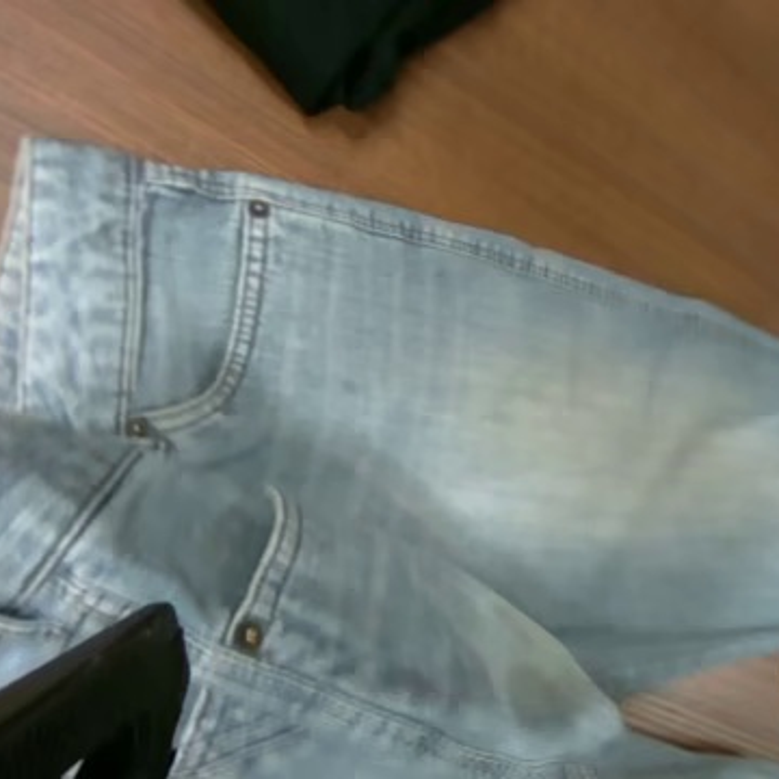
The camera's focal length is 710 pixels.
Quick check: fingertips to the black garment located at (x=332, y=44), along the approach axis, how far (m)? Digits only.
0.283

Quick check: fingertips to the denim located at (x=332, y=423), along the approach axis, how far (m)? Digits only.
0.224

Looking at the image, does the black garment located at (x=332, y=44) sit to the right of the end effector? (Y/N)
N

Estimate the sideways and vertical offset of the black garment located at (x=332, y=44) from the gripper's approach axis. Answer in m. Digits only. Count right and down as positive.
(-0.074, -0.074)

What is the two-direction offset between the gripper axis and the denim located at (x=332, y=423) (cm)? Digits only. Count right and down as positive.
(-7.7, 8.9)

